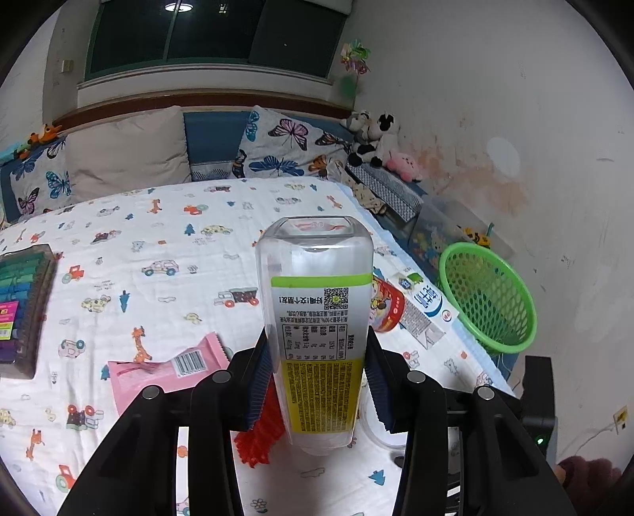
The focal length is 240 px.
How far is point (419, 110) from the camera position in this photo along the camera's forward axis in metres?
1.08

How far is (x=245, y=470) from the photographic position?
0.15 m

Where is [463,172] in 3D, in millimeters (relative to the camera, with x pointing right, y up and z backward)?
(725, 484, -975)

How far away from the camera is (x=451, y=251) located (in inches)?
17.72

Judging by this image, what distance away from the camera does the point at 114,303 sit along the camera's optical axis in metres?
0.22

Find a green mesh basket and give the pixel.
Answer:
(491, 293)

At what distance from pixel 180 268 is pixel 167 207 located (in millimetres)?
167

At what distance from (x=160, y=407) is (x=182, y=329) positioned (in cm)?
20.2

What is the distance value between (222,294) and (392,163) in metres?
1.21

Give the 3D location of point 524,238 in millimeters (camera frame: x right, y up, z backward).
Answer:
(902, 137, -765)

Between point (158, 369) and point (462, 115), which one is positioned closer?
point (158, 369)

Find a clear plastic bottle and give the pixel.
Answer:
(315, 329)

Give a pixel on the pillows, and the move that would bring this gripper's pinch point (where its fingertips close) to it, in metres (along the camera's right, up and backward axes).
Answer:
(126, 151), offset (-0.773, 0.520, -0.548)

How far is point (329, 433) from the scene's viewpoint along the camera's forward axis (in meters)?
0.12

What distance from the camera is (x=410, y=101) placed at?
1104 millimetres

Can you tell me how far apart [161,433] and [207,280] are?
0.26 meters

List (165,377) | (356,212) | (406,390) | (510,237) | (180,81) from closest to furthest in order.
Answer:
(406,390)
(165,377)
(356,212)
(510,237)
(180,81)

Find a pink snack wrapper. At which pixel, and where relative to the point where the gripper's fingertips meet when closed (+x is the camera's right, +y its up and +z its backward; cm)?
(166, 369), offset (-12.8, -5.0, -3.8)

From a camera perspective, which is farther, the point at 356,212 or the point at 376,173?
the point at 376,173

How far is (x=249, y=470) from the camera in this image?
15.2 centimetres

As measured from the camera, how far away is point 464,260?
0.49 m
